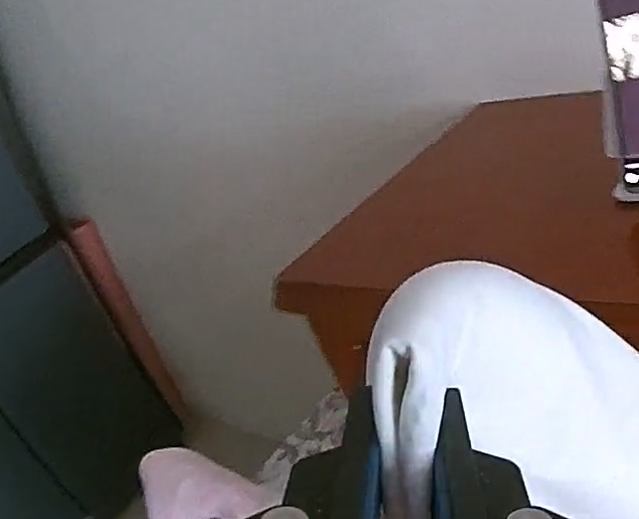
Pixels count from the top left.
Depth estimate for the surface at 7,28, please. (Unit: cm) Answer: 140
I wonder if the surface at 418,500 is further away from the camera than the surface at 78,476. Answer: No.
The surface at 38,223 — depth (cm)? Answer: 156
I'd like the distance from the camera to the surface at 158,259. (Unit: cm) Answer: 155
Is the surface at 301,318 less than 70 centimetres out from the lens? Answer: No.
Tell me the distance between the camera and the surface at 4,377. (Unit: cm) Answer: 148
